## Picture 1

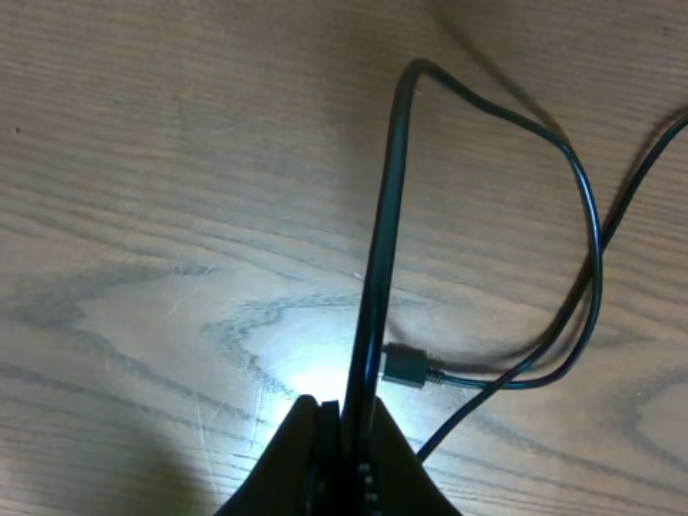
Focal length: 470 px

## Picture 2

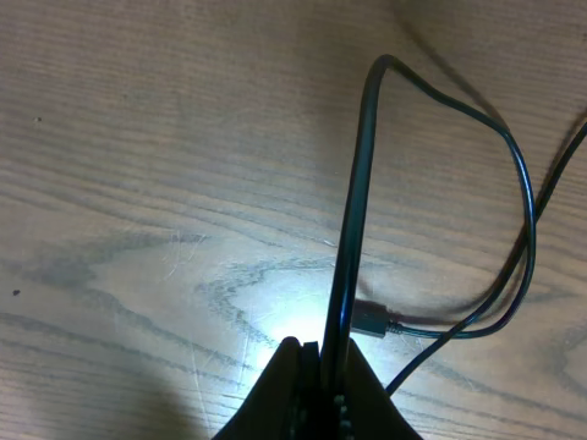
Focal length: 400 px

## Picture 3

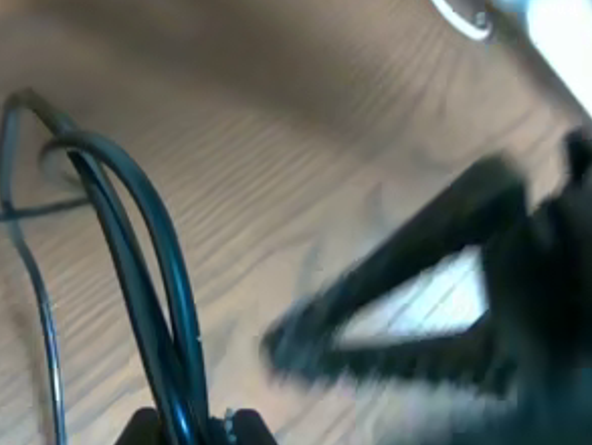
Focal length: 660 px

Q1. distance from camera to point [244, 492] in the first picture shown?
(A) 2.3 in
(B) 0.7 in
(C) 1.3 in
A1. (A) 2.3 in

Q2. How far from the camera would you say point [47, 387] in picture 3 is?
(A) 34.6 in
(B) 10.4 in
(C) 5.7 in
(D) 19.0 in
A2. (B) 10.4 in

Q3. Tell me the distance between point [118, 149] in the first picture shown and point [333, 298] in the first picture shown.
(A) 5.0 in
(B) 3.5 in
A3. (A) 5.0 in

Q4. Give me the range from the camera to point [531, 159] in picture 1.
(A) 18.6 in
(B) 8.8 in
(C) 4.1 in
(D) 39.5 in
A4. (B) 8.8 in

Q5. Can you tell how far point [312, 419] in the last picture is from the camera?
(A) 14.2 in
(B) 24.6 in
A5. (A) 14.2 in

